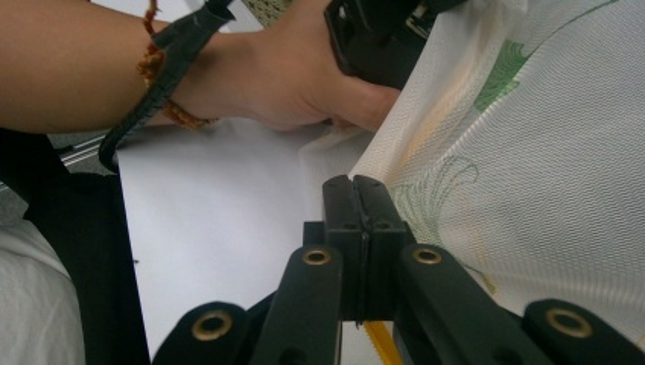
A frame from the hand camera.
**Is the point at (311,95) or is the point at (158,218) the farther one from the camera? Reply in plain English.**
Seen from the camera, of the point at (311,95) and the point at (158,218) the further one is the point at (158,218).

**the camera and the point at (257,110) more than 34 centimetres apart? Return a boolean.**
false

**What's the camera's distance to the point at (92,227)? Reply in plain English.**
The depth of the point at (92,227) is 28.7 centimetres.

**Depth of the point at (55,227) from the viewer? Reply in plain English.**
Measured from the camera, the point at (55,227) is 28.7 centimetres away.

